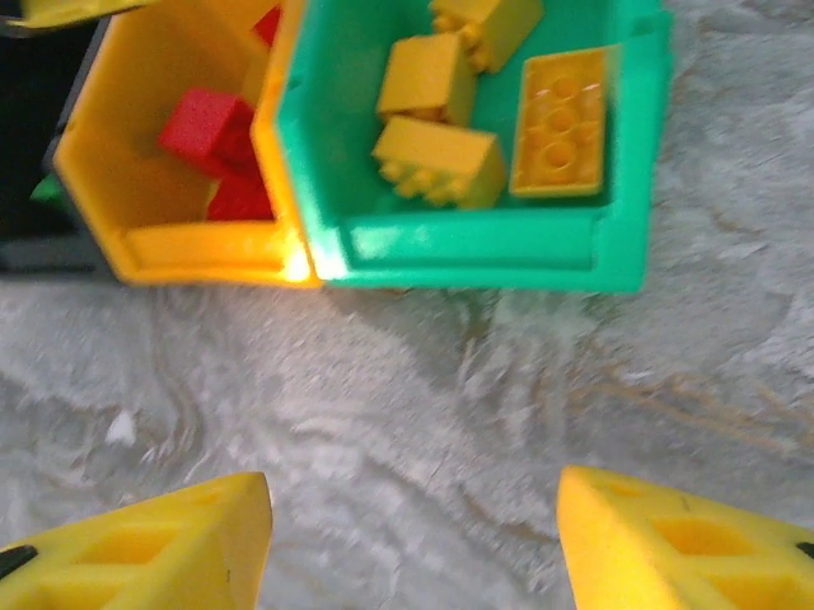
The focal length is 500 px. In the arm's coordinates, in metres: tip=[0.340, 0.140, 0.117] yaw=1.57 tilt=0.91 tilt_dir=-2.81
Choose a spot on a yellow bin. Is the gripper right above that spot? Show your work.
Yellow bin: pixel (190, 248)
Spot straight below the gripper: (522, 502)
Gap right in the picture: about -0.129 m
Gap up in the picture: about 0.110 m
Picture right, in the arm's axes = (cos(yaw), sin(yaw)) = (cos(1.57), sin(1.57)) = (0.001, 1.000)
Picture up, in the arm's axes = (-sin(yaw), cos(yaw)) = (-1.000, 0.001)
Move = gap right * picture right + gap up * picture up = -0.129 * (0.001, 1.000) + 0.110 * (-1.000, 0.001) = (-0.110, -0.129) m
Goal = tip + move = (0.340, 0.140) + (-0.110, -0.129) = (0.230, 0.011) m
Distance to move = sqrt((-0.110)^2 + (-0.129)^2) = 0.170 m
Lined up (within 0.02 m)? 0.170 >= 0.02, so no
